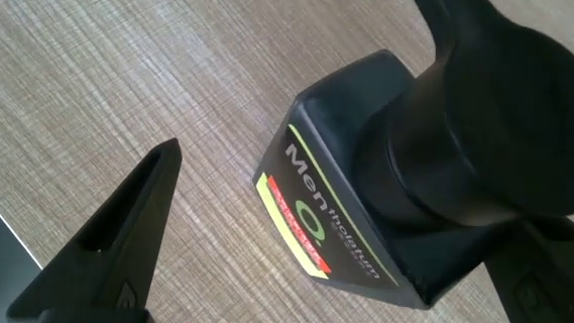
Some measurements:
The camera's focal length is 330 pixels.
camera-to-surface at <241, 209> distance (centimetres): 17.3
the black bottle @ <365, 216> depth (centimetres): 8.7
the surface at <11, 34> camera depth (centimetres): 17.3
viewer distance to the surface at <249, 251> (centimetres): 16.9
